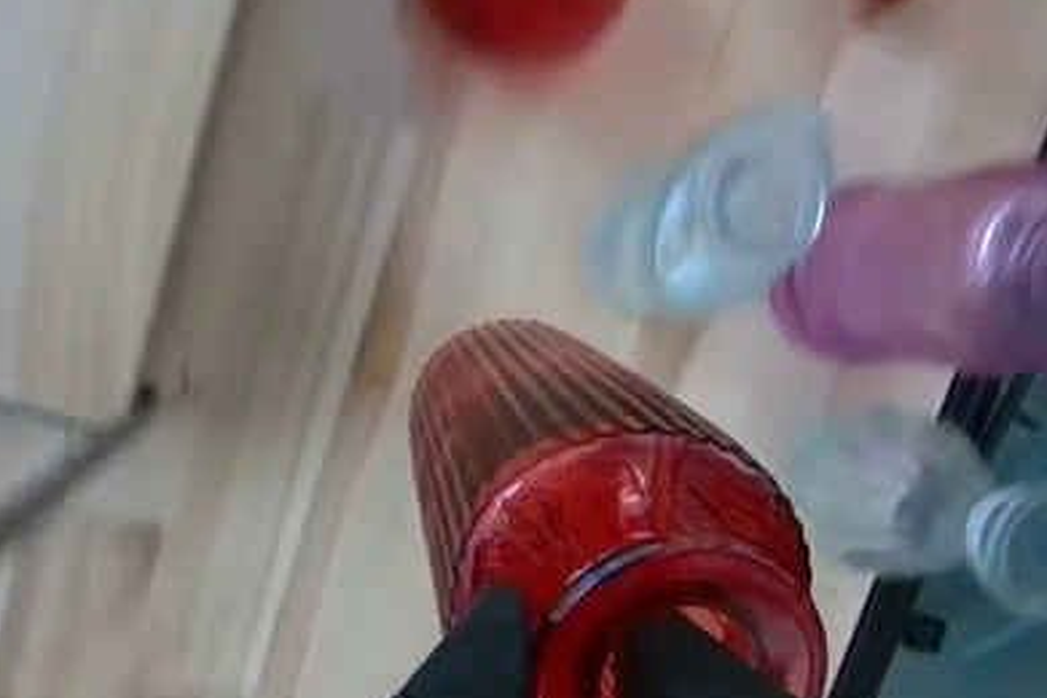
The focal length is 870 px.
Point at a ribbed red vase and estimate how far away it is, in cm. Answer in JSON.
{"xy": [605, 508], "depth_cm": 10.7}
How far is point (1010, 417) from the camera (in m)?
0.344
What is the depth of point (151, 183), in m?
0.235
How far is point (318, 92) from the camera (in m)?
0.279
